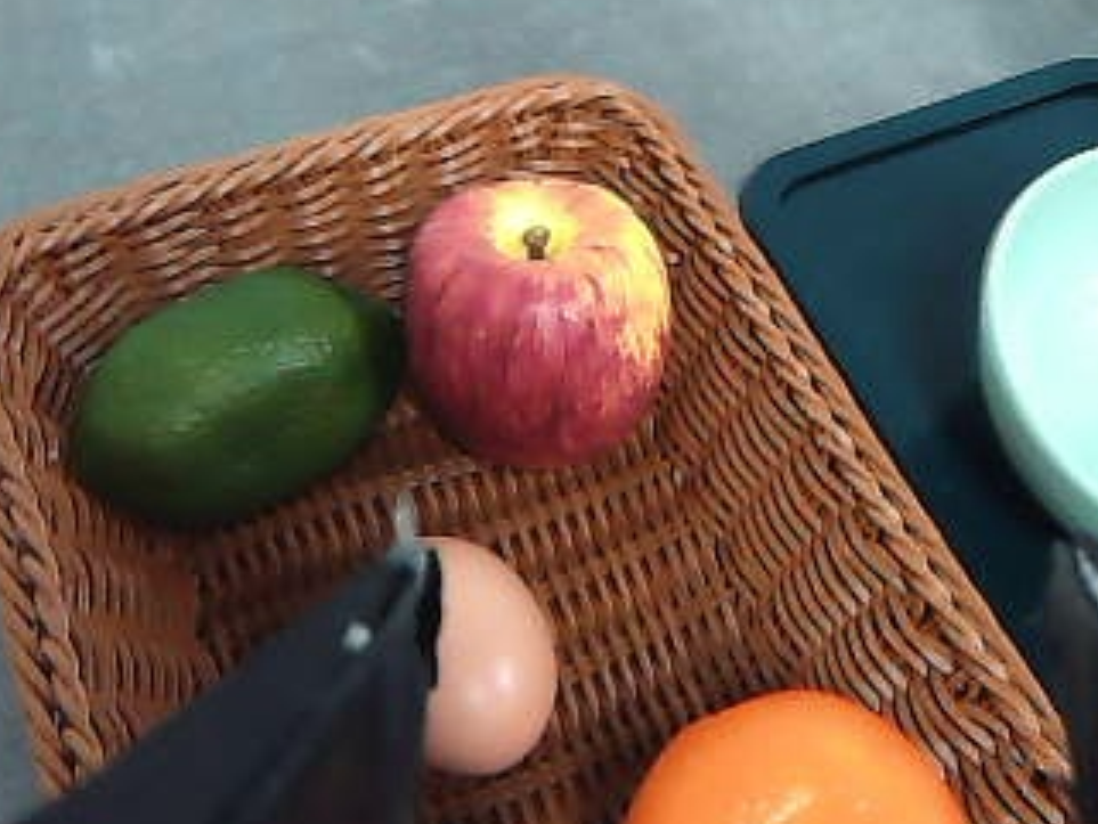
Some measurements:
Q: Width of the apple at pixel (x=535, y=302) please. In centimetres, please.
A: ~6.6 cm
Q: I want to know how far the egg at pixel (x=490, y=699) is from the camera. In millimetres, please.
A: ~354 mm
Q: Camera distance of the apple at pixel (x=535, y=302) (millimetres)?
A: ~383 mm
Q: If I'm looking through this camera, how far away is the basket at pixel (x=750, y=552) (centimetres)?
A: ~41.4 cm
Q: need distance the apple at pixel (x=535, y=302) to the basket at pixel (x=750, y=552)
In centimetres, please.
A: ~9.2 cm
